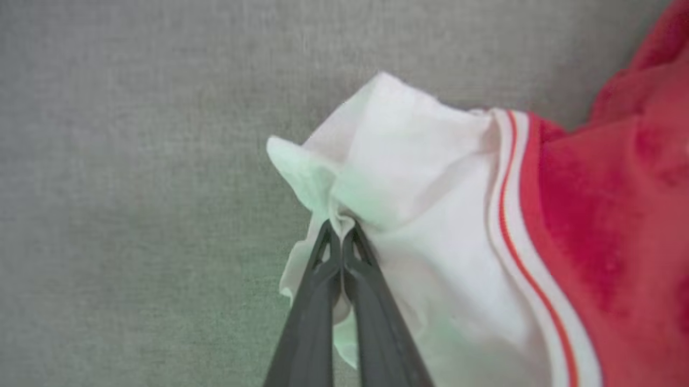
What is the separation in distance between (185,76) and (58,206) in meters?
0.08

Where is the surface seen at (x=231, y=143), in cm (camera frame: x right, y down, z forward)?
(-4.9, -1.9, 11.5)

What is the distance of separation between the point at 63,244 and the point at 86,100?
67mm

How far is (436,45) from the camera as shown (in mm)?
113

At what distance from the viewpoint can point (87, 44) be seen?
11.5 centimetres

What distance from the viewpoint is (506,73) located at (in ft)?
0.37

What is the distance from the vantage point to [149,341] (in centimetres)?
11.9

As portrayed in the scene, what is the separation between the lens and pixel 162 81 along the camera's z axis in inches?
4.51

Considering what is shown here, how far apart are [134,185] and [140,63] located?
5.5 centimetres

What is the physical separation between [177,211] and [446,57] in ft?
0.44

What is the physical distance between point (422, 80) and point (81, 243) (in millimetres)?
170

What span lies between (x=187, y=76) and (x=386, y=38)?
8.8 cm

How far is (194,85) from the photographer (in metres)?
0.11

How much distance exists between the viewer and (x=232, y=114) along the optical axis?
11.4cm

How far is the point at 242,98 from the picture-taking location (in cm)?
11.4

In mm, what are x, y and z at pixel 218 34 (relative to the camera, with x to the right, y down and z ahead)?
(-55, -67, 114)

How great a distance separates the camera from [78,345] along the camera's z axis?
0.12 m

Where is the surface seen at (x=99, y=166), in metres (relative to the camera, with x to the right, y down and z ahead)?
(-0.109, -0.009, 0.115)
